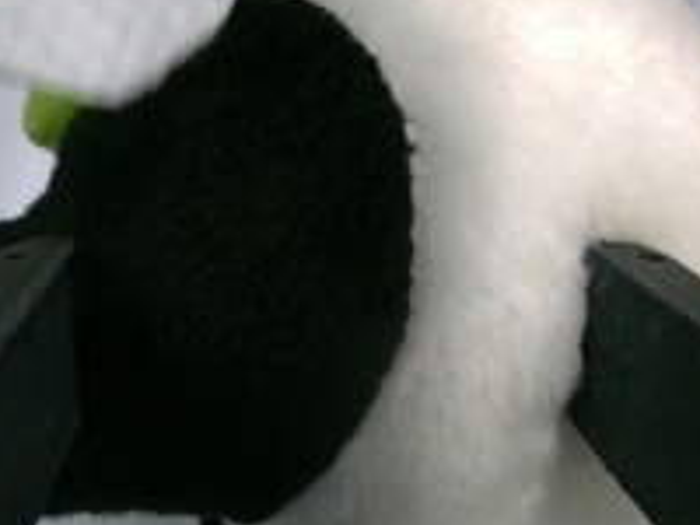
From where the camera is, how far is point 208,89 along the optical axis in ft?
0.367

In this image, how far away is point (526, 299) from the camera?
0.103 metres

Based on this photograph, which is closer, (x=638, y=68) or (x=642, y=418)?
(x=642, y=418)

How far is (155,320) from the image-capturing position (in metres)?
0.099

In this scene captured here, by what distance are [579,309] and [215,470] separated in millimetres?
53

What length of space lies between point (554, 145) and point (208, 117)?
0.164 ft

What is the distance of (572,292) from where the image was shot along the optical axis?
0.344 feet

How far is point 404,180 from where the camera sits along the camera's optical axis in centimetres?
10.7

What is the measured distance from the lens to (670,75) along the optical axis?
0.119 meters

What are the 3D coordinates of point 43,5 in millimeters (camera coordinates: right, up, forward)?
(-42, 35, 99)

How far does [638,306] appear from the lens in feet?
0.275

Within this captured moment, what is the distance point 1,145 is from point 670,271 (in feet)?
0.749

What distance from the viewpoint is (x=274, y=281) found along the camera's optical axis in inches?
3.99

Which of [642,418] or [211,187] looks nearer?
[642,418]

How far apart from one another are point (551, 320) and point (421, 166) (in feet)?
0.089

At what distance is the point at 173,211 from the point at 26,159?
17.0cm

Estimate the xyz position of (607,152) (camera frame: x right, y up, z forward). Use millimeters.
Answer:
(37, 16, 114)

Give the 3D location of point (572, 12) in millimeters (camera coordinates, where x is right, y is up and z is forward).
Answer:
(33, 38, 119)

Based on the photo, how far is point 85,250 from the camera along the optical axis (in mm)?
96

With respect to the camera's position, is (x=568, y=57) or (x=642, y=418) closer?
(x=642, y=418)
